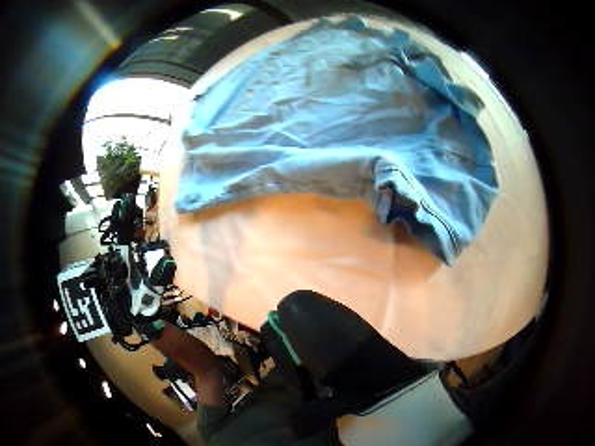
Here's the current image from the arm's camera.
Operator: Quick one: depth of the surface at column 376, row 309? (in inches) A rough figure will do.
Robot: It's roughly 4 inches from the lens.
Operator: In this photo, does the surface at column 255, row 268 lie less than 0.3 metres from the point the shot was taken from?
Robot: Yes.
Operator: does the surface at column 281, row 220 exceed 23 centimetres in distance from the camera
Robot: No.
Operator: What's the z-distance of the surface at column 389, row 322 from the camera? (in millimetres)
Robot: Depth: 104 millimetres.
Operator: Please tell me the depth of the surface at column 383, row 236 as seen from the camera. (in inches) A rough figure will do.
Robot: Depth: 4 inches.
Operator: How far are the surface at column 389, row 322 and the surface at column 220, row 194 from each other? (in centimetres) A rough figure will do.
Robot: 24 centimetres
